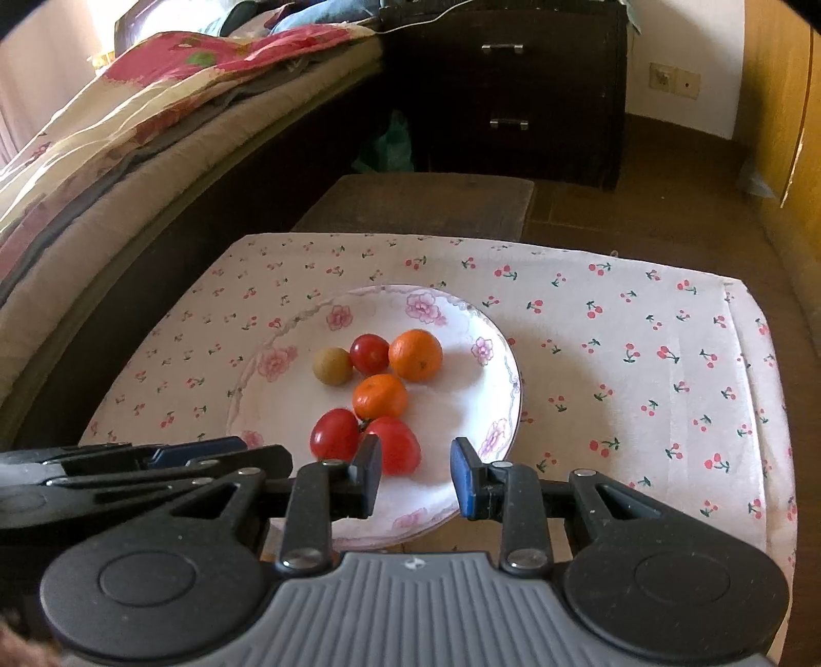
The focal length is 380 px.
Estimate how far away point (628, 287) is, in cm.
27.5
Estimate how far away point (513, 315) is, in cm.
28.5
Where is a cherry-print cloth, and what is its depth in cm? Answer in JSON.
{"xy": [651, 383], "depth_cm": 22.4}
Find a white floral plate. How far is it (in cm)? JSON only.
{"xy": [471, 399], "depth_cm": 23.6}
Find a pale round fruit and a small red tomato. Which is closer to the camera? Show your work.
Pale round fruit: at (332, 362), depth ≈ 25.5 cm
Small red tomato: at (400, 445), depth ≈ 20.4 cm
Depths: 20.4 < 25.5
Closer to the camera: small red tomato
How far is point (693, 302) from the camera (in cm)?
25.2
